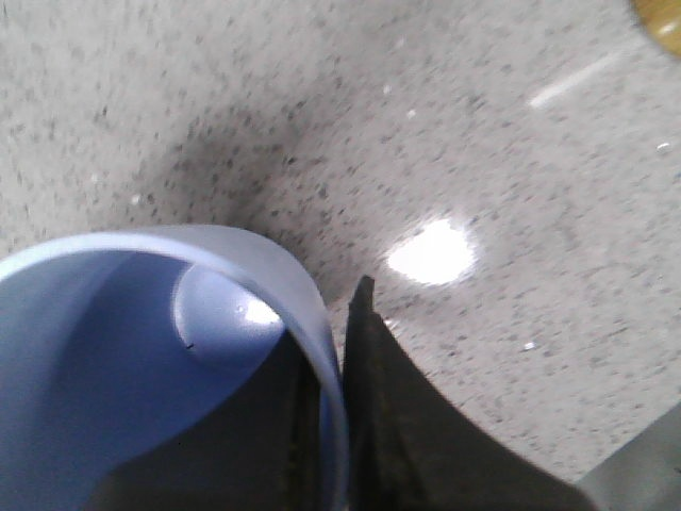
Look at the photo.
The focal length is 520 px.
From the viewpoint of this photo, the point at (324, 236) is 21.1 centimetres away.
The estimated depth of the point at (245, 246) from the camera is 12.9 centimetres.
Comparing how far the point at (497, 482) and the point at (121, 147) are from the camera, the nearer is the point at (497, 482).
